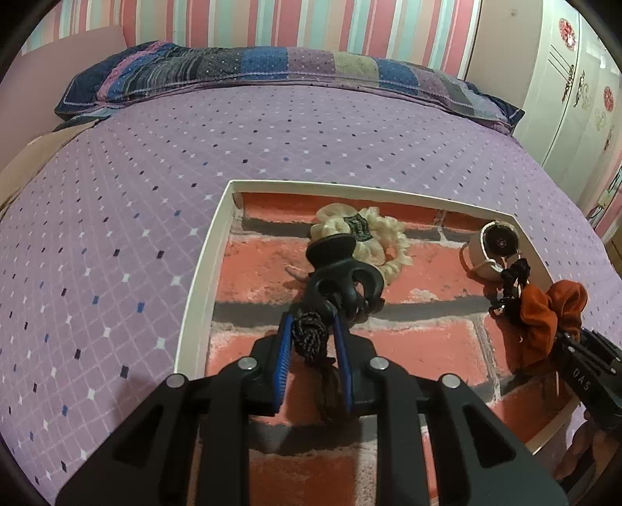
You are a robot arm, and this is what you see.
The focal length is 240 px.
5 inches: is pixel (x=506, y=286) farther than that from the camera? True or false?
true
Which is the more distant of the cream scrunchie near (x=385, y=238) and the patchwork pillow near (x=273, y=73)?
the patchwork pillow
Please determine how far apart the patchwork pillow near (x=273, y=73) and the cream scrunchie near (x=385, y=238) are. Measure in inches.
30.2 inches
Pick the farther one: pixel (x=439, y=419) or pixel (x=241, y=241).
pixel (x=241, y=241)
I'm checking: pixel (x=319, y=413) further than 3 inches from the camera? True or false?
true
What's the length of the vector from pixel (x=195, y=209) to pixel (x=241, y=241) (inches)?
2.8 inches
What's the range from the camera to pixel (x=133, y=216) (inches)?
7.9 inches
